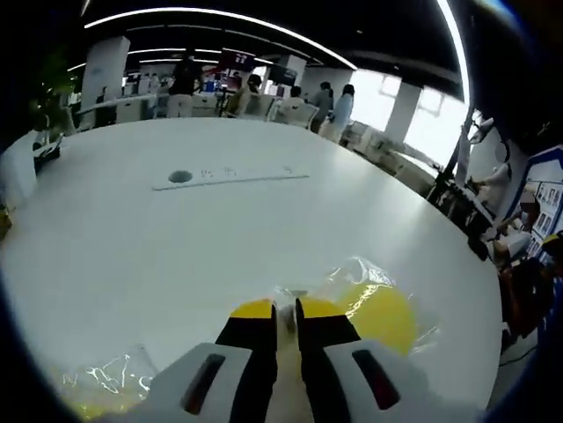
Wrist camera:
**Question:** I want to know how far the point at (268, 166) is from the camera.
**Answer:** around 0.378 m

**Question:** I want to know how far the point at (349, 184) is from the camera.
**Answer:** around 0.411 m

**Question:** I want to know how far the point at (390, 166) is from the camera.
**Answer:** around 4.056 m

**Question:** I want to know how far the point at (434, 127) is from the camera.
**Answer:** around 3.041 m

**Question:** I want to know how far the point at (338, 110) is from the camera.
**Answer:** around 2.926 m

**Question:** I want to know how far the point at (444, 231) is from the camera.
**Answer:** around 0.363 m

